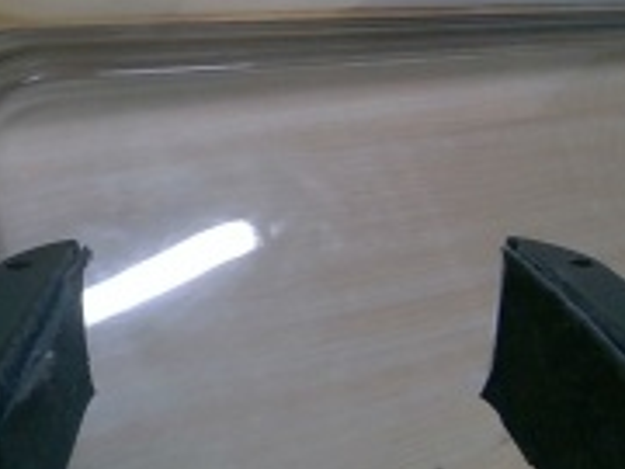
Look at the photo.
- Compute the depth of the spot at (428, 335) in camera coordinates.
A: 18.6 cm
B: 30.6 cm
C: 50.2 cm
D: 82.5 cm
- A
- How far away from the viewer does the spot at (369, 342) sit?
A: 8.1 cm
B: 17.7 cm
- B
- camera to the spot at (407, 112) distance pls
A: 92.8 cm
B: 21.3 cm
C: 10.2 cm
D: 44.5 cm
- B
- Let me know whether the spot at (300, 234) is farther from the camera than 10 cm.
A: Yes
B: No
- A
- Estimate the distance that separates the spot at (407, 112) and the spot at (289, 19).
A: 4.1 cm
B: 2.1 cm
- A
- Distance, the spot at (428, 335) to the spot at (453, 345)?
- 0.7 cm.
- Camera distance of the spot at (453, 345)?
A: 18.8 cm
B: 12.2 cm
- A
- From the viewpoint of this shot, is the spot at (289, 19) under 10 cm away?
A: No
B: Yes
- A
